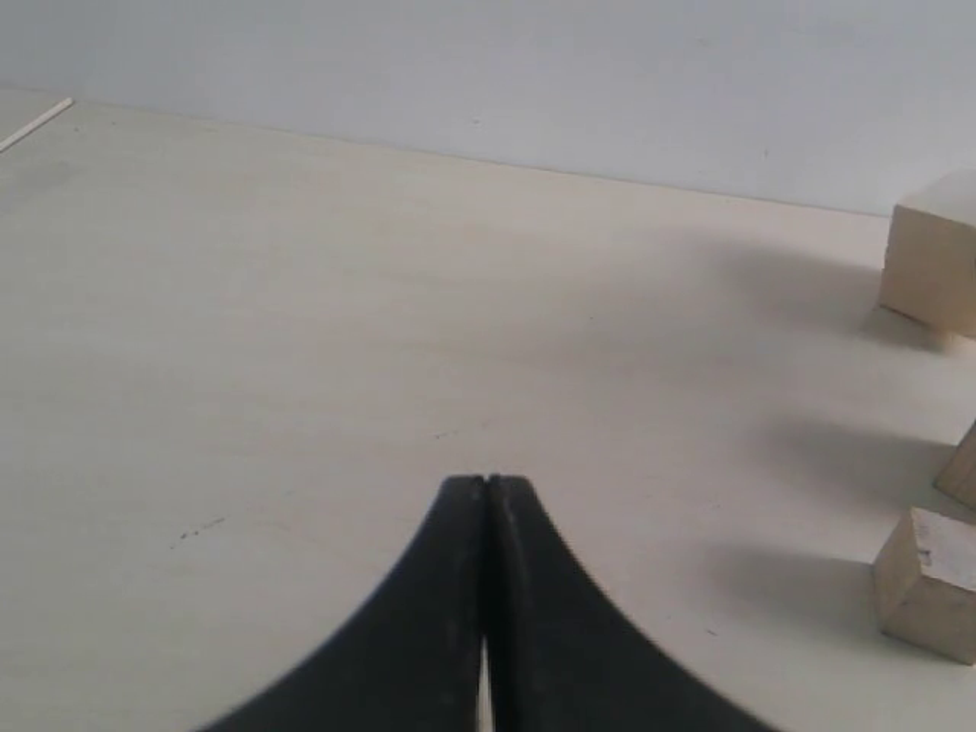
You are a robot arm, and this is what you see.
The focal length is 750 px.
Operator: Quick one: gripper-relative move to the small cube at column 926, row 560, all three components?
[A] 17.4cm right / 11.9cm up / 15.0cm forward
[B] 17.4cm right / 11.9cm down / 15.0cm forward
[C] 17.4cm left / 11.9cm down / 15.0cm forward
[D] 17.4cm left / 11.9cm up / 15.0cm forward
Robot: [B] 17.4cm right / 11.9cm down / 15.0cm forward
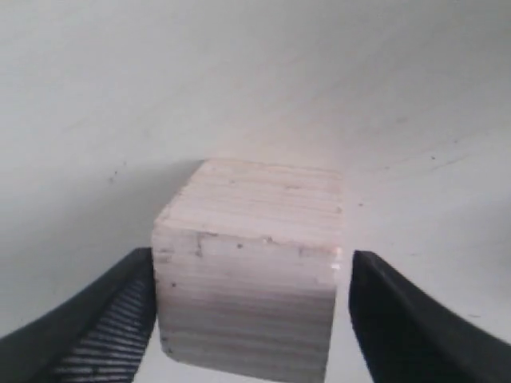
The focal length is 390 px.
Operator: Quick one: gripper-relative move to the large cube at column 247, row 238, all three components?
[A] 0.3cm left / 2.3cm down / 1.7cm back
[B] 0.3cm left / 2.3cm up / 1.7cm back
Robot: [B] 0.3cm left / 2.3cm up / 1.7cm back
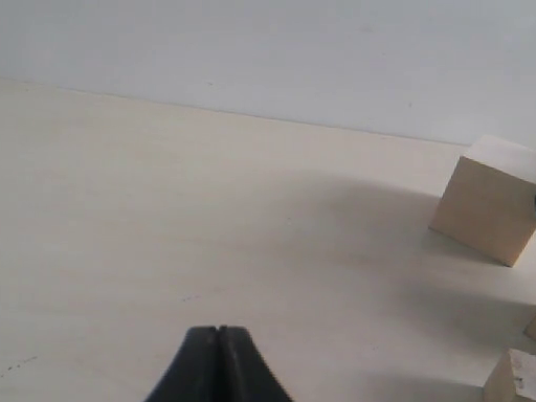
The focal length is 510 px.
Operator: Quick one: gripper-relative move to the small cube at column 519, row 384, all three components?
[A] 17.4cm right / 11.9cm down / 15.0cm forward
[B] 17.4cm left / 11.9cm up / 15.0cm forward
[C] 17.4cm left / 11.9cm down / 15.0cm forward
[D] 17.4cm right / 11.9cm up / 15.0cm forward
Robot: [A] 17.4cm right / 11.9cm down / 15.0cm forward
